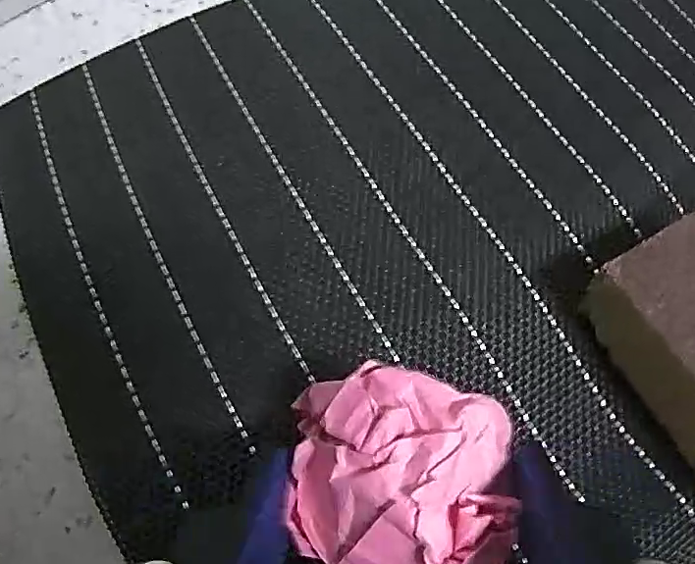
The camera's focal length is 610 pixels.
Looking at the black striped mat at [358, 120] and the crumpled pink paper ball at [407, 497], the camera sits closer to the crumpled pink paper ball.
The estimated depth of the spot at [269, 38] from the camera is 7.4 in.
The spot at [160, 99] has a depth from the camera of 7.0 in.
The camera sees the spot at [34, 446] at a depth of 5.3 in.
